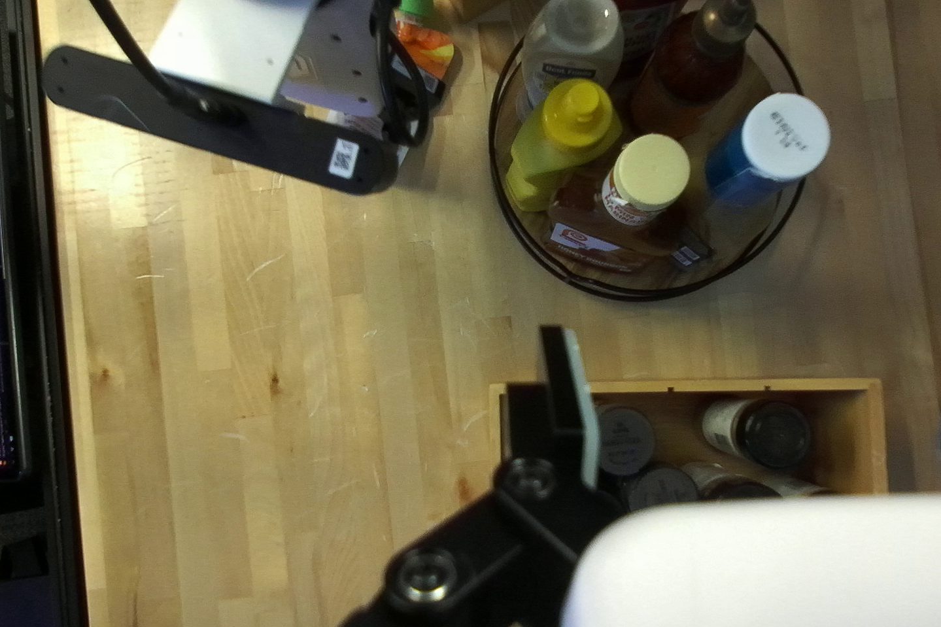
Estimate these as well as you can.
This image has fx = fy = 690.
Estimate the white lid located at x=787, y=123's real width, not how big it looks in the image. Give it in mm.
42 millimetres
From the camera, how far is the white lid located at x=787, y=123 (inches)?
12.6 inches
